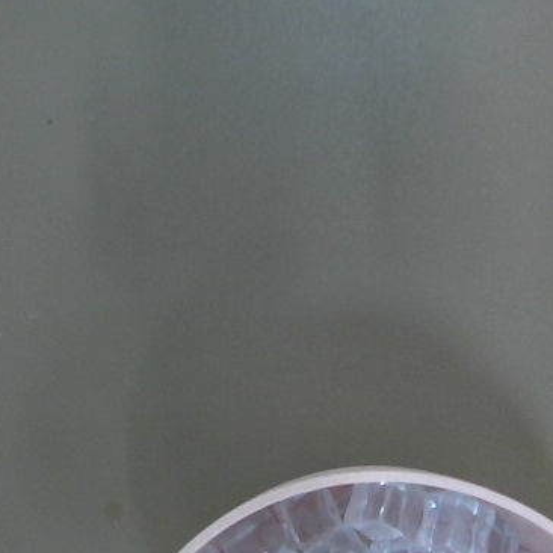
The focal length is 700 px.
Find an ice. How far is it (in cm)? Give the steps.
Position in the image: (386, 511)
Endpoints: (346, 512), (422, 512)
Size in the image = 422 - 346 = 76 px
True size ≈ 3.0 cm
Depth = focal length × true size / size in the image = 700 × 3.0 / 76 = 27.6 cm
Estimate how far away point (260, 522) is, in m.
0.284
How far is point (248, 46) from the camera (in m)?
0.330
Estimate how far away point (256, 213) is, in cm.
33.4
